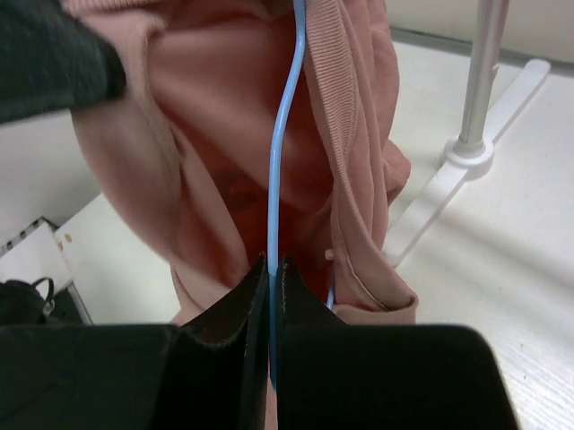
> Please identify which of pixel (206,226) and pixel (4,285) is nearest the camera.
pixel (206,226)
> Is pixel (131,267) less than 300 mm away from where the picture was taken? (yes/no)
no
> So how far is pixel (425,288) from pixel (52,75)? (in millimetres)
379 mm
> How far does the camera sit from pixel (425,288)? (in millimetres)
385 mm
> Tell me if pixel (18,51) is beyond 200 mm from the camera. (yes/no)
no
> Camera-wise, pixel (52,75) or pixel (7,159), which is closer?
pixel (52,75)
